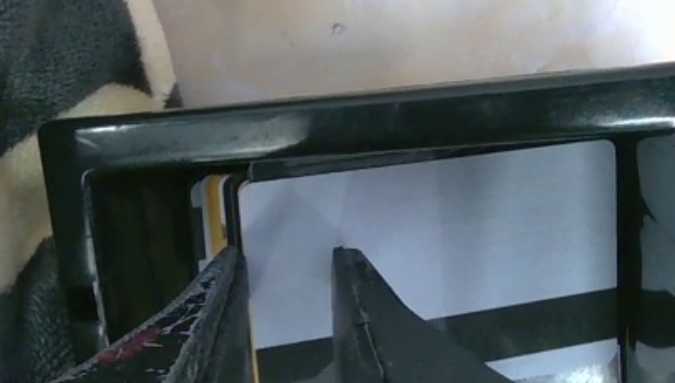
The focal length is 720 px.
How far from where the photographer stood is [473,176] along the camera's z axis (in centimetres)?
14.9

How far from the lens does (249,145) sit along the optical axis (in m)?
0.12

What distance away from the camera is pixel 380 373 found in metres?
0.08

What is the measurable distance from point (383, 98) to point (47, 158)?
6.0cm

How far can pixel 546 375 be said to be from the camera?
15.9cm

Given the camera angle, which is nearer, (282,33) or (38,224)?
(38,224)

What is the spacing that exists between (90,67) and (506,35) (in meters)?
0.10

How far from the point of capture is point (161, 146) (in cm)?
12.2

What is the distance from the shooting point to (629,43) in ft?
0.58

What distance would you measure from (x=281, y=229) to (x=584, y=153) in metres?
0.07

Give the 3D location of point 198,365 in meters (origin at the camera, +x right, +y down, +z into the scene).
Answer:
(-0.018, 0.022, 0.091)

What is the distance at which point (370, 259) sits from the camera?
5.86 inches

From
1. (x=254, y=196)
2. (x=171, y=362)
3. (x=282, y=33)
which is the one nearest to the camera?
(x=171, y=362)

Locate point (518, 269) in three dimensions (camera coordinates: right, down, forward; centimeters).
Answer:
(3.8, 1.6, 15.5)

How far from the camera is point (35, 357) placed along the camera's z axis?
0.14 meters

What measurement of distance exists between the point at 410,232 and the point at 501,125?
3.7 centimetres

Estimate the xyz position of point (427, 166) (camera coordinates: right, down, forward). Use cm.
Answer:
(1.8, -0.5, 14.7)

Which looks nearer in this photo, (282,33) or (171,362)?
(171,362)

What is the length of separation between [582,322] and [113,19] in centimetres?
12.6

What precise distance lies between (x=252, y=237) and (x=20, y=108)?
52 millimetres

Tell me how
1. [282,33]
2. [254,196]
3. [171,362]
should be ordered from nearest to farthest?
1. [171,362]
2. [254,196]
3. [282,33]

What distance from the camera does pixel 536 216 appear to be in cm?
15.3
